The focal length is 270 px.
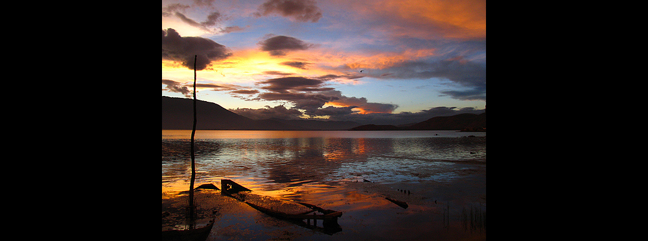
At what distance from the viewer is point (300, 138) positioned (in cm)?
7869

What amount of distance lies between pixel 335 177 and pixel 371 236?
8.90m

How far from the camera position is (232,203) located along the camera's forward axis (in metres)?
9.97

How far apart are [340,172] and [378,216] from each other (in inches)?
387

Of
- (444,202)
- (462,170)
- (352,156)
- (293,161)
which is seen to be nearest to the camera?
(444,202)

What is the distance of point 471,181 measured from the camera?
48.2 ft

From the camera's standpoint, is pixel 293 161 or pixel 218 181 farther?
pixel 293 161

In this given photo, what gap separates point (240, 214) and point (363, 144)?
43318 mm

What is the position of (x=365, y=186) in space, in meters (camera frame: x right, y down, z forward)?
(2.03, 3.27, 13.34)

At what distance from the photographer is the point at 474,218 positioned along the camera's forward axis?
8562 mm

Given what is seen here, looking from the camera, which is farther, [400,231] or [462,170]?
[462,170]

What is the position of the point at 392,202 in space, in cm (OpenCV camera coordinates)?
(260, 312, 1030)

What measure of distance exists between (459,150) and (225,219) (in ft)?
113

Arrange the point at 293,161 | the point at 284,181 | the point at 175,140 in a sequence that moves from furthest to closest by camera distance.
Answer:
the point at 175,140 → the point at 293,161 → the point at 284,181

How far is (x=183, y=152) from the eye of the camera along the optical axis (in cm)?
3195

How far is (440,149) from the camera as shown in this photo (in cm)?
3697

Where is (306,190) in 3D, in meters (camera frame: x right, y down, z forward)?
(-0.81, 3.27, 12.73)

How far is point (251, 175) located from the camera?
17.3 metres

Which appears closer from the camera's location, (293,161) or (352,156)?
(293,161)

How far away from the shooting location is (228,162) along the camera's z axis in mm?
24250

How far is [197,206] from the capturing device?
9.39 metres

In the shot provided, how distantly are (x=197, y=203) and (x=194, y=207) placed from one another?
100 cm

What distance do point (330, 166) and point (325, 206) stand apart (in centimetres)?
1134
